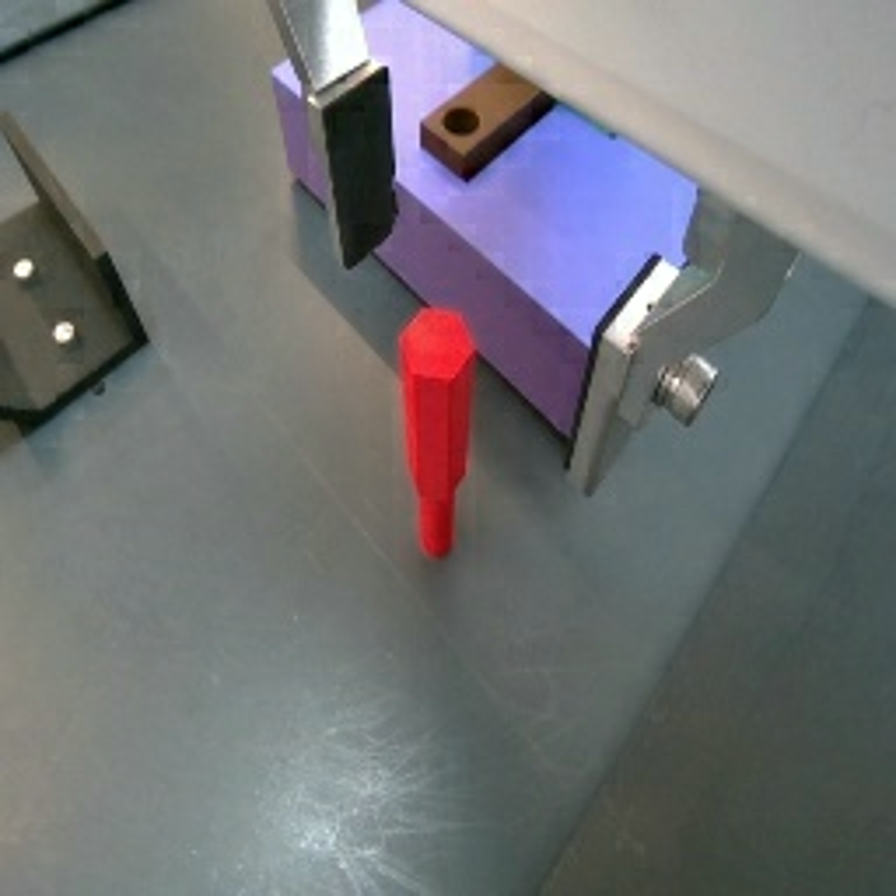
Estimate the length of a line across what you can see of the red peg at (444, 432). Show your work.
Real size ≈ 2.0 cm
Opposite edges: (407, 432), (467, 432)
Size in pixels = 467 - 407 = 60 px
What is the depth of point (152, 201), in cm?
34.2
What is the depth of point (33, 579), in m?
0.24
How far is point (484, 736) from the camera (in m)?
0.21
